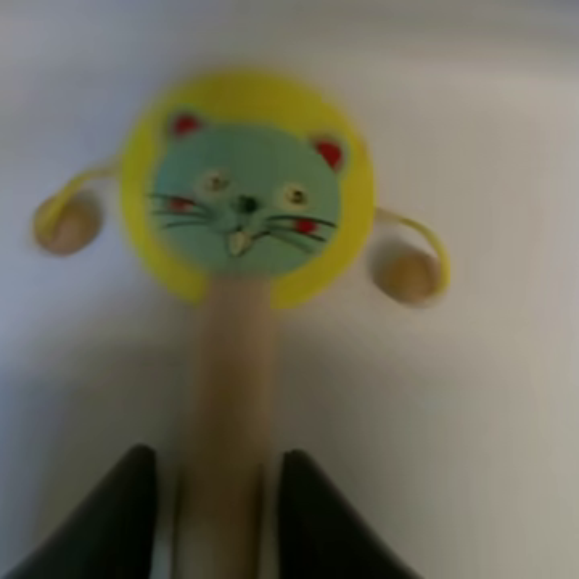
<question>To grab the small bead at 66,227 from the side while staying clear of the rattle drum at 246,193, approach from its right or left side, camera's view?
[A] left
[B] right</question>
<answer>[A]</answer>
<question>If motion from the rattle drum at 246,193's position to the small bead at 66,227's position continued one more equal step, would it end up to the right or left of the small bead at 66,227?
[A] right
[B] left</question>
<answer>[B]</answer>
